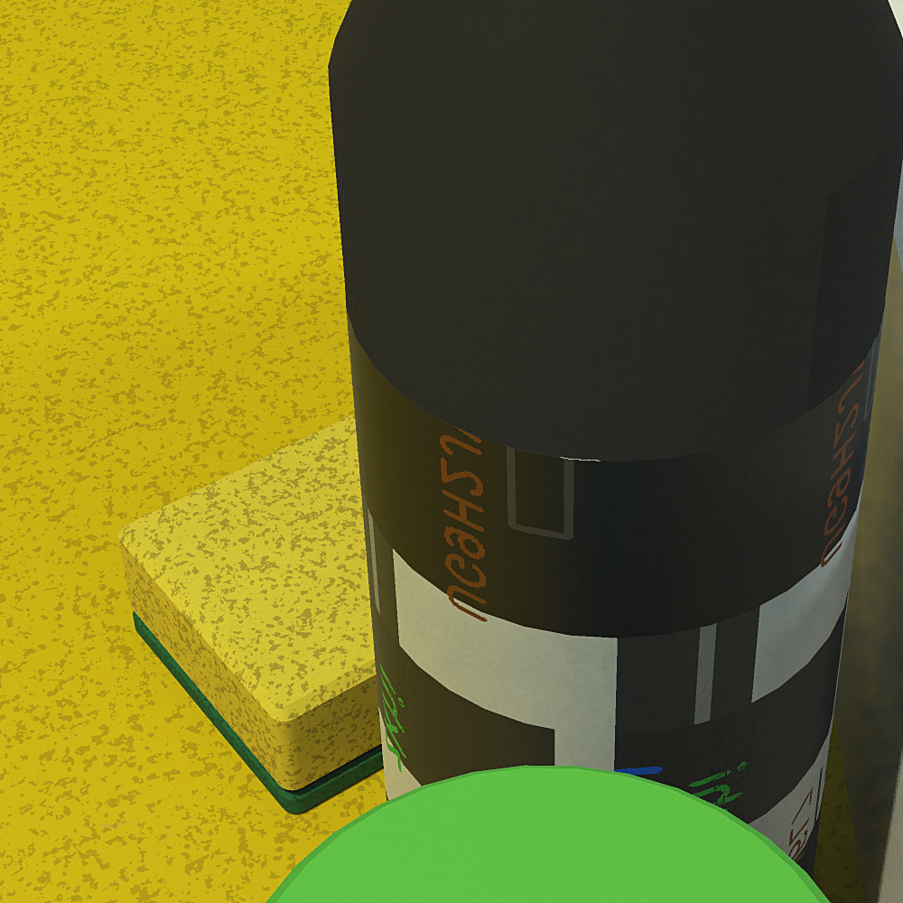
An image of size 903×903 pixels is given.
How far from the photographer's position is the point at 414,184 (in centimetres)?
28.4

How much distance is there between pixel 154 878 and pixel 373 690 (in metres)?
0.05

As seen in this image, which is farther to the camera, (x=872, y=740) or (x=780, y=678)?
(x=872, y=740)

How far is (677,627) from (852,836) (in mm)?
134

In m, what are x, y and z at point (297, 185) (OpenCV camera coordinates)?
(-0.039, -0.068, 0.595)

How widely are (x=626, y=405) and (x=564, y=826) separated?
5.5 centimetres

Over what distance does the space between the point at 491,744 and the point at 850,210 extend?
0.343ft

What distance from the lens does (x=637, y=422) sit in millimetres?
296

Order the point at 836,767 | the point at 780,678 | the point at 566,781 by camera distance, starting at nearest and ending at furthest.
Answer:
the point at 566,781, the point at 780,678, the point at 836,767

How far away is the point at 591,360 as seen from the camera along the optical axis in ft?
0.95

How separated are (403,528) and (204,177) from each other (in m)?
0.28

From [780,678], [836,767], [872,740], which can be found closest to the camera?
[780,678]

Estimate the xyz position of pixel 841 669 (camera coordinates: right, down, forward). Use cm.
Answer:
(7.6, 4.3, 45.3)

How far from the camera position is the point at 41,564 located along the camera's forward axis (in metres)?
0.50

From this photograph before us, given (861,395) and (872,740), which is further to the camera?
(872,740)

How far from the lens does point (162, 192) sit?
0.59 metres

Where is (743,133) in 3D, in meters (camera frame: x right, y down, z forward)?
(0.034, -0.038, 0.274)

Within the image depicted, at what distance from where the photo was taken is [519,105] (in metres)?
0.27

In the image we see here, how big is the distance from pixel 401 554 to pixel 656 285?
0.239 feet

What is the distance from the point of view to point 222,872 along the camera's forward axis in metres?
0.44

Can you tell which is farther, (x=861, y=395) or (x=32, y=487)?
(x=32, y=487)

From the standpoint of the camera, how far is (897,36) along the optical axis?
0.30m

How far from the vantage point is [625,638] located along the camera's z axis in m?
0.32
